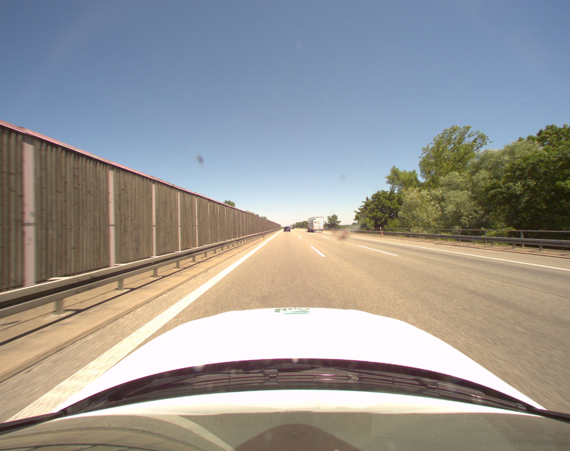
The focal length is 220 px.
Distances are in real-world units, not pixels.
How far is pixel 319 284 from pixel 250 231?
24.8 meters

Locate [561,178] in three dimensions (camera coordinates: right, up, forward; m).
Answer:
(21.08, 3.54, 16.38)

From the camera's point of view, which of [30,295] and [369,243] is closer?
[30,295]

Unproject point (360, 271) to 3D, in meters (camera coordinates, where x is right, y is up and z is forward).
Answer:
(2.50, -1.51, 7.24)

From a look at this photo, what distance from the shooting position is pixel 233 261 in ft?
32.6

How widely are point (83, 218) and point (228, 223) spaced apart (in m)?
13.5

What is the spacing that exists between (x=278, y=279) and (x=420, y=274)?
433cm

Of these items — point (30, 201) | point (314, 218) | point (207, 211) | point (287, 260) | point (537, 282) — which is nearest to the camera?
point (30, 201)

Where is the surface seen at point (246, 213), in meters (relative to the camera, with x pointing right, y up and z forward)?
(-4.78, 1.40, 27.63)

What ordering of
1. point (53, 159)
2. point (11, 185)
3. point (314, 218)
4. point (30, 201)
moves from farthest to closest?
point (314, 218), point (53, 159), point (30, 201), point (11, 185)

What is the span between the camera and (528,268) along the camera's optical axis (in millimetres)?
7392

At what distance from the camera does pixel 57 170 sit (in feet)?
16.2

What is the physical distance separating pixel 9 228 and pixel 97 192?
2.09 m

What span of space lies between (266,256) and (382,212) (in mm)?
38585

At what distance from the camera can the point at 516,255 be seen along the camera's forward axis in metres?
10.6

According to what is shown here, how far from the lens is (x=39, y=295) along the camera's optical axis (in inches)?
126

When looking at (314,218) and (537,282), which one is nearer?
(537,282)

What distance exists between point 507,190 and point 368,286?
22592mm

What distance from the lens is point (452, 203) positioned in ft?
79.8

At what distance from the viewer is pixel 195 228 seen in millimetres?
12263

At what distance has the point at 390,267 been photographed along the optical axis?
7.89 m

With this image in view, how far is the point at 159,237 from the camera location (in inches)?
345

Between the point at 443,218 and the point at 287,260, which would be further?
the point at 443,218
